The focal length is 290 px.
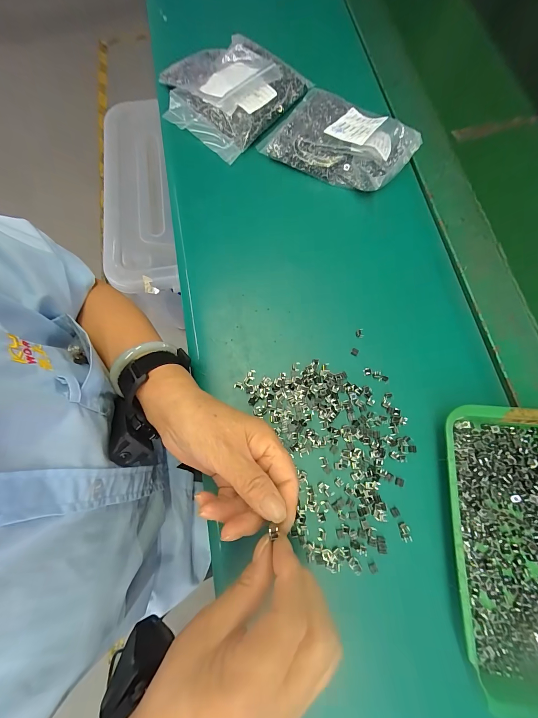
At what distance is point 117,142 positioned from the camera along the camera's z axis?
3.046ft

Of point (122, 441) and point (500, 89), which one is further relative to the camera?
point (500, 89)

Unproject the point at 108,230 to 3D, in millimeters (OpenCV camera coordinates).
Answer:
(-560, -447, 1024)

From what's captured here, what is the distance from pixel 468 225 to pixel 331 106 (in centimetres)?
21.9

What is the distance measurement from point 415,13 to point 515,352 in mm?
841

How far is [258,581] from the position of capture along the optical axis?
175 mm

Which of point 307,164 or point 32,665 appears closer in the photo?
point 32,665

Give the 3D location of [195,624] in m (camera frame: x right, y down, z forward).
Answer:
(-0.044, 0.156, 0.173)

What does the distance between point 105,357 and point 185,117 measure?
1.097 ft

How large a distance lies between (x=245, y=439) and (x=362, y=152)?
0.338 m

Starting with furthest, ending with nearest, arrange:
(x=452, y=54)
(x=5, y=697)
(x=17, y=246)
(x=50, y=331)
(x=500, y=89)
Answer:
(x=500, y=89) → (x=452, y=54) → (x=50, y=331) → (x=17, y=246) → (x=5, y=697)

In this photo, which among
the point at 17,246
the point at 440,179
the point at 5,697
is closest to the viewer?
the point at 5,697

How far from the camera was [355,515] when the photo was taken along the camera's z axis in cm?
25.7

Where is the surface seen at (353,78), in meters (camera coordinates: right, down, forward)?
(0.218, -0.722, 0.756)

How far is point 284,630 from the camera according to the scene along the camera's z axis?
14.5 centimetres

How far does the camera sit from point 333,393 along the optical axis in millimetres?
284

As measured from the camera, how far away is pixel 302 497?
259mm

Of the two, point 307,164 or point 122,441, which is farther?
point 307,164

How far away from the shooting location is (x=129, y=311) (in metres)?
0.311

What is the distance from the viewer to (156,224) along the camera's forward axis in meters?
1.031

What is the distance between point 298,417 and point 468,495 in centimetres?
16.0

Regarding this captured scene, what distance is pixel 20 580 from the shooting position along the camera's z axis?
175mm

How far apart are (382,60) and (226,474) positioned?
3.210 feet
